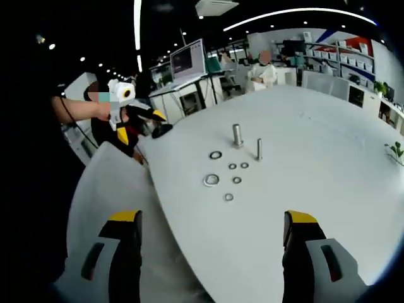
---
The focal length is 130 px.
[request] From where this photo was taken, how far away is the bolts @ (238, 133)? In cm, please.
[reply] Roughly 34.1 centimetres from the viewpoint.
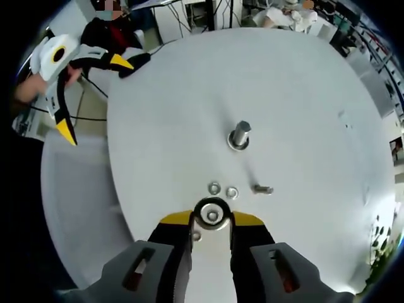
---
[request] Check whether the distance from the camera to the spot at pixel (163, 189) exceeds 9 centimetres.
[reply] Yes.
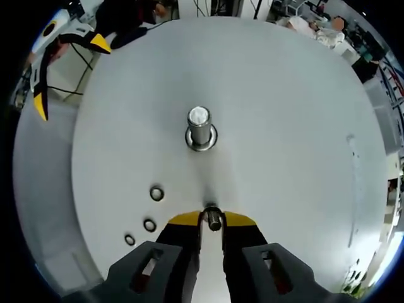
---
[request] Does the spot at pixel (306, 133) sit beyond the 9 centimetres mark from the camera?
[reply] Yes.
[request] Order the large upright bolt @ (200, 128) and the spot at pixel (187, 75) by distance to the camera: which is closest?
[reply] The large upright bolt @ (200, 128) sits closer.
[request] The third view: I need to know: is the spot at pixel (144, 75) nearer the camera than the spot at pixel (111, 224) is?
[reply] No.
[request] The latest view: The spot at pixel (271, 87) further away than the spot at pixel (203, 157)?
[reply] Yes.
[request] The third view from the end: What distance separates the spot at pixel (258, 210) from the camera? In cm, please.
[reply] Close to 21.2 centimetres.
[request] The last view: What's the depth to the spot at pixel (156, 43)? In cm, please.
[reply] Depth: 20.9 centimetres.
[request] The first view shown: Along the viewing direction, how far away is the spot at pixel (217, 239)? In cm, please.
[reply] I'd say 18.9 centimetres.
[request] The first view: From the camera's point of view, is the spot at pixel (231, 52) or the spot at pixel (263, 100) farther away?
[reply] Probably the spot at pixel (231, 52).
